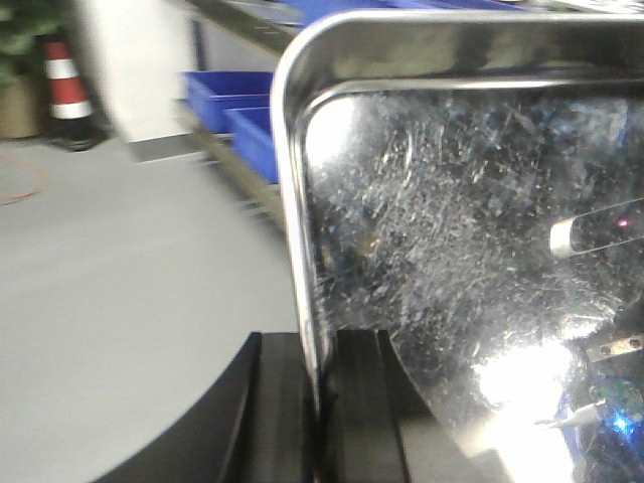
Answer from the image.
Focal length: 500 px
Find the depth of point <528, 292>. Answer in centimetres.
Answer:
18.4
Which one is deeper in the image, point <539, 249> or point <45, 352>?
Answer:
point <45, 352>
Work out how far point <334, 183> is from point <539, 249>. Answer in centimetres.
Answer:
8.3
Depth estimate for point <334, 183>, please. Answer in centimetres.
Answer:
17.0
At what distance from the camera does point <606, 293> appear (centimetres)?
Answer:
19.1
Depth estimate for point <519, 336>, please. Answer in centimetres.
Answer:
17.9
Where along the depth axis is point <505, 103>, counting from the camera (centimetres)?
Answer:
19.0
